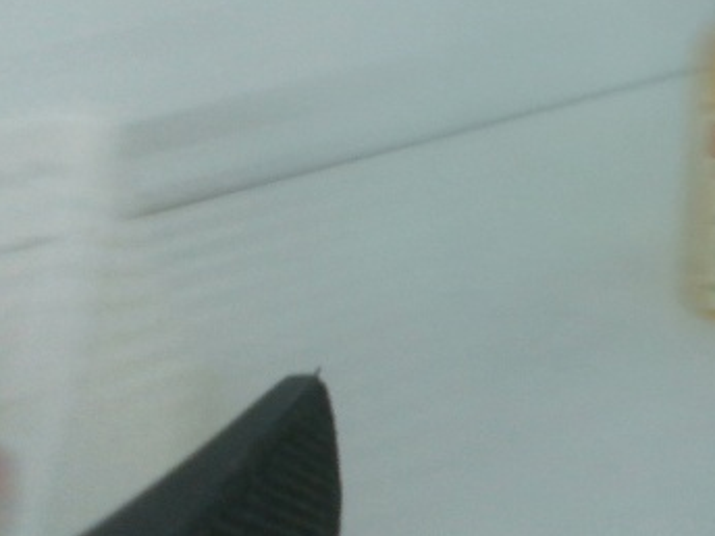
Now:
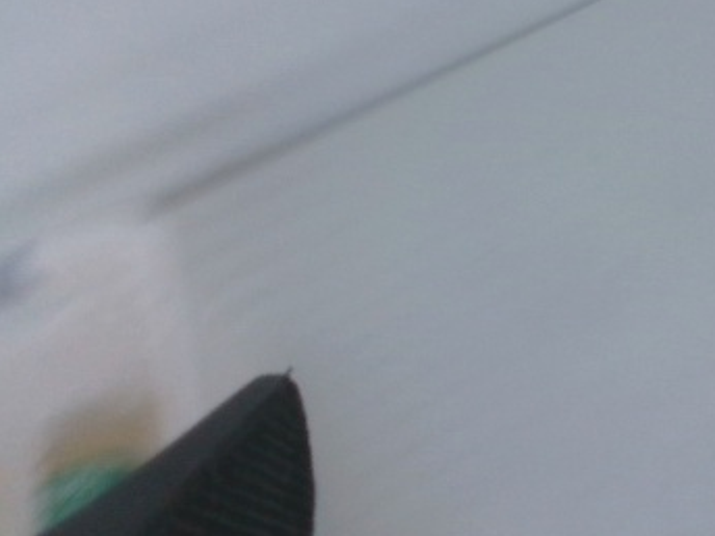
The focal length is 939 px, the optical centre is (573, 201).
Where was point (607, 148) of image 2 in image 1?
[596, 223]
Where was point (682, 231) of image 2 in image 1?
[663, 307]
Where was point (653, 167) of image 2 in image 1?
[642, 245]
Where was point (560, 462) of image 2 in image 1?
[479, 531]
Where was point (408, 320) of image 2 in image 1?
[345, 363]
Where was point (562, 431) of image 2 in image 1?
[489, 496]
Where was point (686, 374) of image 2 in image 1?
[645, 452]
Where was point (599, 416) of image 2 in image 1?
[536, 485]
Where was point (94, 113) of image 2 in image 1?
[80, 93]
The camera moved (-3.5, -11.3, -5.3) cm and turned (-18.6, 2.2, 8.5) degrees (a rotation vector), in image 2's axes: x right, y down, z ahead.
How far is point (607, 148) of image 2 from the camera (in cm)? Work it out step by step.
Match in image 1: (596, 223)
Lens distortion: small
With the camera's turn undone = (596, 223) rotated by (18.6, -2.2, -8.5) degrees = (540, -91)
Disparity in y = -91 − 148 = -239 px
Pixels from centre = -91 − 201 = -292 px
Depth = (focal length × move down − pixels from centre × move ahead) ÷ disparity = (939 × (-11.3) − (-292) × (-5.3)) ÷ (-239) = (-10610.7 − 1547.6) ÷ (-239) = -12158.3 ÷ (-239) = 50.9 cm
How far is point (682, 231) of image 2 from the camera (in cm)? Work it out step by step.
Match in image 1: (663, 307)
Lens distortion: small
With the camera's turn undone = (663, 307) rotated by (18.6, -2.2, -8.5) degrees = (620, -12)
Disparity in y = -12 − 231 = -243 px
Pixels from centre = -12 − 201 = -213 px
Depth = (focal length × move down − pixels from centre × move ahead) ÷ disparity = (939 × (-11.3) − (-213) × (-5.3)) ÷ (-243) = (-10610.7 − 1128.9) ÷ (-243) = -11739.6 ÷ (-243) = 48.3 cm
